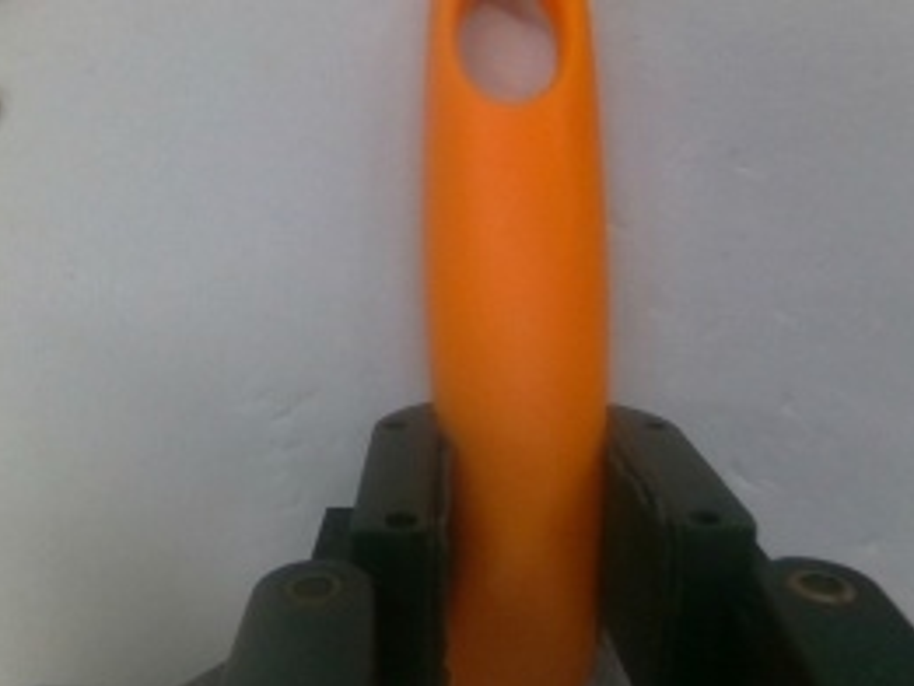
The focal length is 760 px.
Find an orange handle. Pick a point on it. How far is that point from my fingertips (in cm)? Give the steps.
Where the fingertips would meet: at (510, 463), depth ≈ 11.2 cm
Orange handle: at (516, 222), depth ≈ 8.3 cm
Ahead = object depth - fingertip depth = 8.3 - 11.2 = -2.9 cm
Right of the fingertips ≈ -0.2 cm
Down from the fingertips ≈ -2.8 cm
Total distance = sqrt(ahead^2 + right^2 + down^2) = sqrt((-2.9)^2 + (-0.2)^2 + (-2.8)^2) = 4.0 cm
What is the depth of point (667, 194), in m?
0.112
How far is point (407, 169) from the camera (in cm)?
11.4
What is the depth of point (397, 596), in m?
0.069
